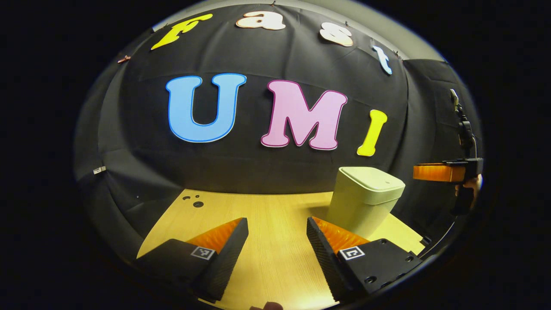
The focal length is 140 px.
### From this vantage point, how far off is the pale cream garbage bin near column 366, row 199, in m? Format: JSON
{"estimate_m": 0.295}

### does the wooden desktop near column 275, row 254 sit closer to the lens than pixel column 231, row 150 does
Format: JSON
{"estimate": true}

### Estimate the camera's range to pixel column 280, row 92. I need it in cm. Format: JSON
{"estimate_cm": 46.6}

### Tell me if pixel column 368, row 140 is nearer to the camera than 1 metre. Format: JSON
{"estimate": true}

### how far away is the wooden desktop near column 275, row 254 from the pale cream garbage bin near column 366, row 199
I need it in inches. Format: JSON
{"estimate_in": 13.1}

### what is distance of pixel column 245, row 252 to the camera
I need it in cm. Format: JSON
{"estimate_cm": 34.1}

